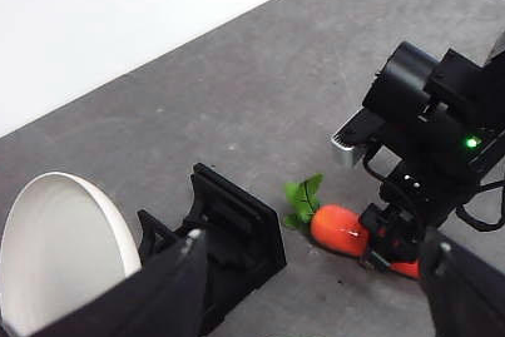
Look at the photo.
### Is the gap between the fingertips and the carrot @ column 337, row 227 smaller than 80 centimeters?
A) Yes B) No
A

